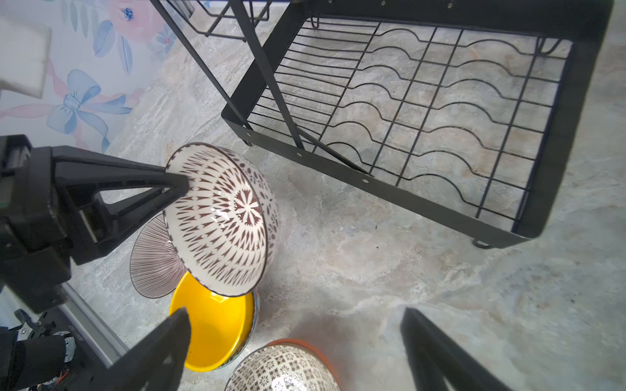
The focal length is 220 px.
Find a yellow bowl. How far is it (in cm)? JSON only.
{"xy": [220, 315], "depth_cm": 27.9}
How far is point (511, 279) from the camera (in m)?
0.237
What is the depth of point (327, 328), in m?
0.275
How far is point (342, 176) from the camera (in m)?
0.310
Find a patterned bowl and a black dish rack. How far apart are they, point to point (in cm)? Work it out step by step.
Patterned bowl: at (222, 222), depth ~ 21.5 cm
Black dish rack: at (422, 99), depth ~ 32.0 cm
Gap across the image ~ 30.1 cm
Depth gap = 32.0 - 21.5 = 10.5 cm
Straight-line distance = sqrt(gap across the image**2 + depth gap**2) = sqrt(30.1**2 + 10.5**2) = 31.9 cm
